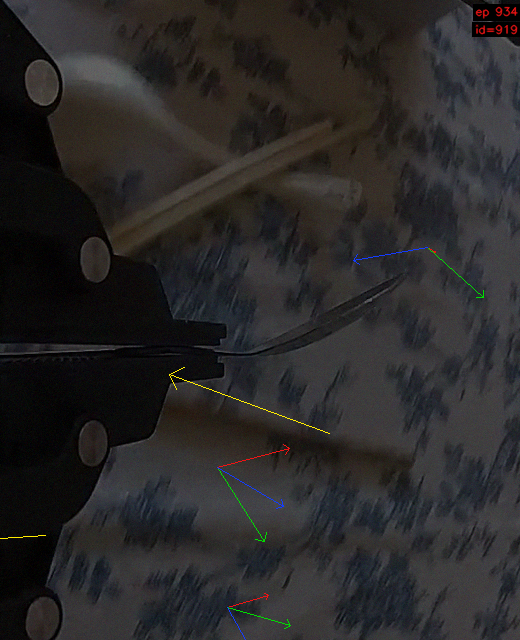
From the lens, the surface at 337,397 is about 27.8 cm away.
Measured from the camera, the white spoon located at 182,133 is 25.1 cm away.
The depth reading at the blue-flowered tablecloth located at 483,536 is 32.6 cm.
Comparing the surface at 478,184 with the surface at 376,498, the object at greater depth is the surface at 478,184.
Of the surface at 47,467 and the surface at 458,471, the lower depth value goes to the surface at 47,467.
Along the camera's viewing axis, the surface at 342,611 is 26.1 cm out.
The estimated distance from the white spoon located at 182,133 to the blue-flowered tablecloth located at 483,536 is 30.0 cm.
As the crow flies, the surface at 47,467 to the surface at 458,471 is 29.9 cm.
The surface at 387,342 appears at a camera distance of 30.1 cm.
